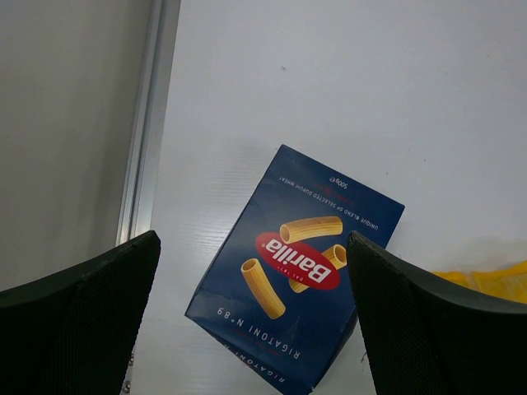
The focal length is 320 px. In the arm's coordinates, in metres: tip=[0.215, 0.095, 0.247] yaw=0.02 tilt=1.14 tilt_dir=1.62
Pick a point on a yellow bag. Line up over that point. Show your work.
Yellow bag: at (495, 279)
Where the gripper would land: (266, 261)
Offset right in the picture ≈ 0.234 m
Offset up in the picture ≈ -0.015 m
Picture right, in the arm's axes = (cos(yaw), sin(yaw)) = (cos(0.02), sin(0.02)) = (1.000, 0.020)
Picture up, in the arm's axes = (-sin(yaw), cos(yaw)) = (-0.020, 1.000)
Move = offset right · picture right + offset up · picture up = 0.234 · (1.000, 0.020) + (-0.015) · (-0.020, 1.000) = (0.234, -0.010) m
Goal = tip + move = (0.215, 0.095) + (0.234, -0.010) = (0.449, 0.085) m
Length of the move = √(0.234² + (-0.010)²) = 0.234 m
Lined up before the move (within 0.02 m)? 0.234 ≥ 0.02, so no
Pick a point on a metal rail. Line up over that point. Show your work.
Metal rail: at (147, 123)
Where the gripper would land: (266, 261)
Offset right in the picture ≈ -0.163 m
Offset up in the picture ≈ 0.183 m
Picture right, in the arm's axes = (cos(yaw), sin(yaw)) = (cos(0.02), sin(0.02)) = (1.000, 0.020)
Picture up, in the arm's axes = (-sin(yaw), cos(yaw)) = (-0.020, 1.000)
Move = offset right · picture right + offset up · picture up = -0.163 · (1.000, 0.020) + 0.183 · (-0.020, 1.000) = (-0.167, 0.180) m
Goal = tip + move = (0.215, 0.095) + (-0.167, 0.180) = (0.048, 0.275) m
Length of the move = √((-0.167)² + 0.180²) = 0.246 m
Lined up before the move (within 0.02 m)? 0.246 ≥ 0.02, so no
